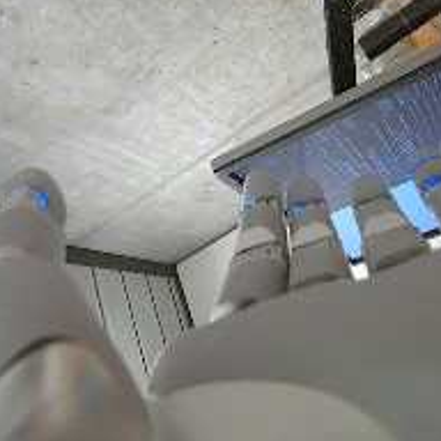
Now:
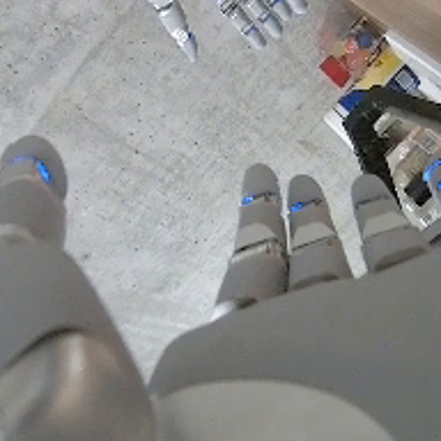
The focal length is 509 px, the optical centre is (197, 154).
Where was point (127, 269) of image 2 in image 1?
[76, 85]
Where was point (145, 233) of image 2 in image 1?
[99, 50]
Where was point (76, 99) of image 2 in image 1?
out of view
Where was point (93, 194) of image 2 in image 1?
out of view
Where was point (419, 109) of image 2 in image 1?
out of view
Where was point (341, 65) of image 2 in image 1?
out of view
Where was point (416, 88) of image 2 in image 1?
out of view
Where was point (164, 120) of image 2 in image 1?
out of view
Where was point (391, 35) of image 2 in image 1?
out of view
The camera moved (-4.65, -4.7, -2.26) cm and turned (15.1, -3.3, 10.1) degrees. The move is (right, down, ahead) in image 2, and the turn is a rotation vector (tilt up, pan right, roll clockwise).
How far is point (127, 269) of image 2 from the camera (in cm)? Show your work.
Same point in image 1: (76, 85)
Lens distortion: small, but non-square pixels can throw off triangulation
Depth by eye ≈ 140.6 cm
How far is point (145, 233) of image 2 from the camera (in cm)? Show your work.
Same point in image 1: (99, 50)
Lens distortion: small, but non-square pixels can throw off triangulation
Depth by eye ≈ 134.9 cm
